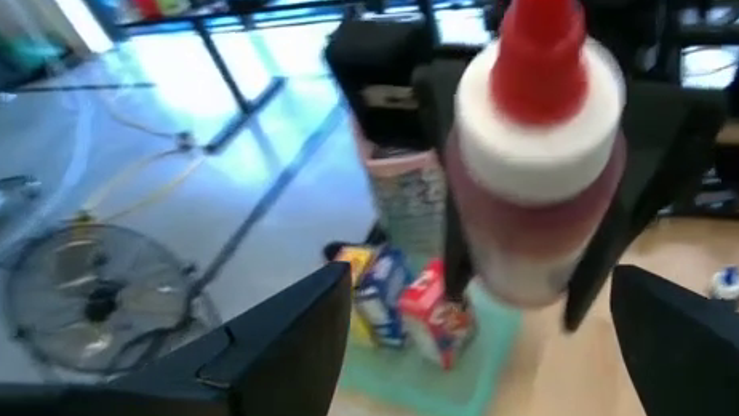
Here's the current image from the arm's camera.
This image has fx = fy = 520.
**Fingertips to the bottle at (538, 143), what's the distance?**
Estimated at 39 millimetres.

